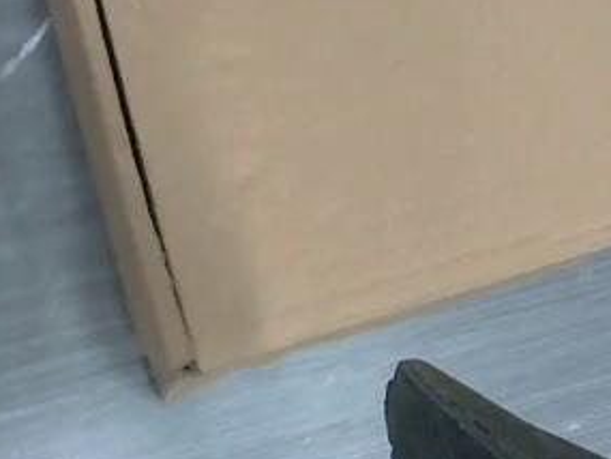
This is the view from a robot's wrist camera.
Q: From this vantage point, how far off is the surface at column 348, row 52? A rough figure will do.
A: 22 cm
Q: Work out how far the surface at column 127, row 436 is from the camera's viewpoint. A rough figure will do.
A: 26 cm
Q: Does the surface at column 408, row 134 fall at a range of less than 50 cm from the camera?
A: yes
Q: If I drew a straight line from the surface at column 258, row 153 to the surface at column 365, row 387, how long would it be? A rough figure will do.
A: 11 cm
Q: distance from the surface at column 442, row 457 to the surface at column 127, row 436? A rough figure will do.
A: 16 cm
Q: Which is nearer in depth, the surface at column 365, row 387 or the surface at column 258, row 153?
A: the surface at column 258, row 153
